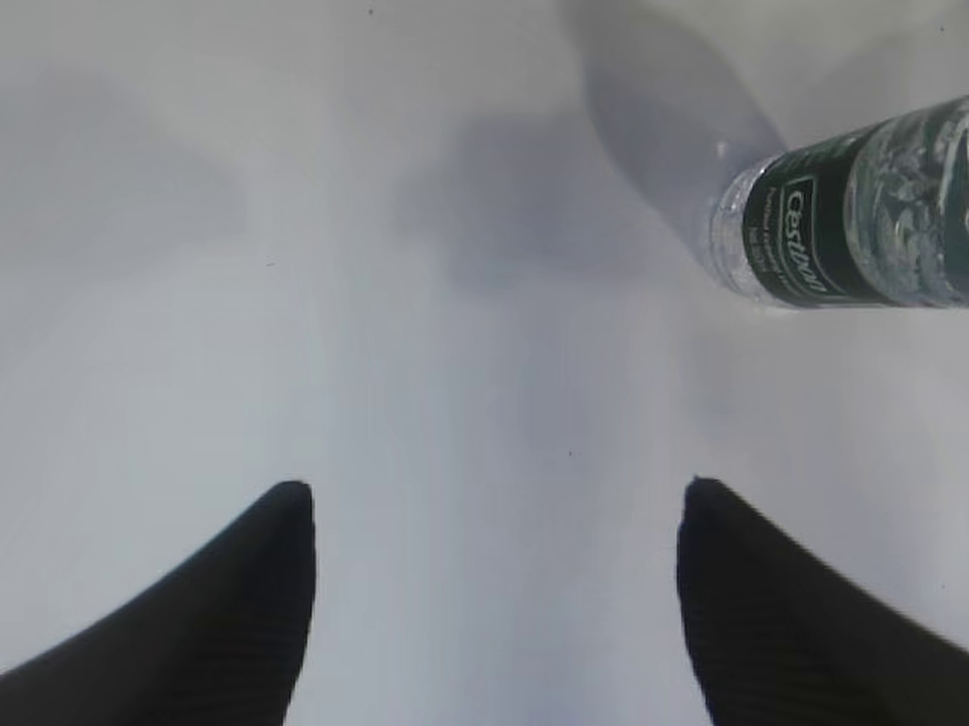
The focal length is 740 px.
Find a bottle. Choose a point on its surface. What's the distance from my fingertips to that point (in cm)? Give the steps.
Where the fingertips would meet: pixel (498, 535), depth ≈ 12.0 cm
Bottle: pixel (853, 220), depth ≈ 22.1 cm
Forward = object depth - fingertip depth = 22.1 - 12.0 = 10.1 cm
Right of the fingertips ≈ 10.6 cm
Down from the fingertips ≈ -6.7 cm
Distance = √(forward² + right² + down²) = √(10.1² + 10.6² + (-6.7)²) = 16.1 cm
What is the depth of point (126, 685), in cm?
6.7
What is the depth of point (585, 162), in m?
0.287
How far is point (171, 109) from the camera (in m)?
0.252
